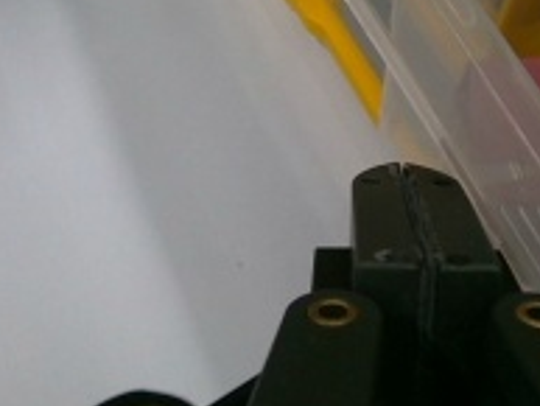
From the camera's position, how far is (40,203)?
0.307 metres

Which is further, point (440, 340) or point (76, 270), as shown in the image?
point (76, 270)

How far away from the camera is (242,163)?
30.1cm

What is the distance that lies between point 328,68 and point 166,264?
0.128m

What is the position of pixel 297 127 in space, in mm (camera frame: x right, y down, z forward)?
(15, -38, 305)

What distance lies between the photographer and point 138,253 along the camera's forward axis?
0.292 meters

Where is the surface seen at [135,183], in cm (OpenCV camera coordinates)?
(-6.4, -1.0, 30.5)

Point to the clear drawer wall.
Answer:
[505,138]

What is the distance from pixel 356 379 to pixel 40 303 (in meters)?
0.255

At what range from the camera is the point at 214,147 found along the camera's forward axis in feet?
1.005

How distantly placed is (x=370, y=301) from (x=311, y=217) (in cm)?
21.4

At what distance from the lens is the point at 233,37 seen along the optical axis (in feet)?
1.072

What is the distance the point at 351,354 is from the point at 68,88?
0.968 feet

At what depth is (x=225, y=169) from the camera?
302 millimetres

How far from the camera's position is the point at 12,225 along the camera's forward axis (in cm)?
30.4

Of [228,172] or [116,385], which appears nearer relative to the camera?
[116,385]

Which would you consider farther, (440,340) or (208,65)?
(208,65)

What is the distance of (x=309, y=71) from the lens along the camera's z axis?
1.034 ft
